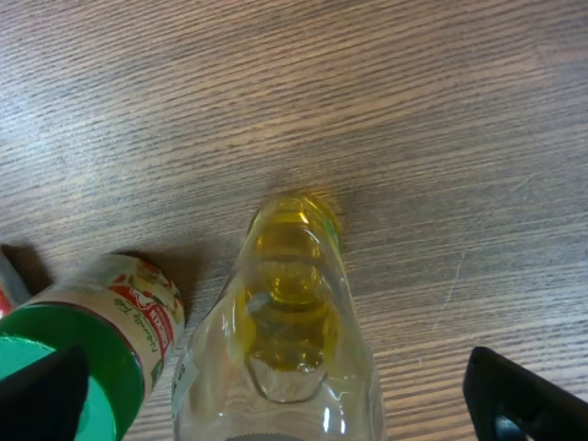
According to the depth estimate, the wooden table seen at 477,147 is 19 cm from the camera.
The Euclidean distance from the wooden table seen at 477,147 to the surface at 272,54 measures 10 cm.
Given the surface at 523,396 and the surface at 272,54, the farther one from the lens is the surface at 272,54.
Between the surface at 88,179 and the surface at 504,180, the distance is 20 cm.
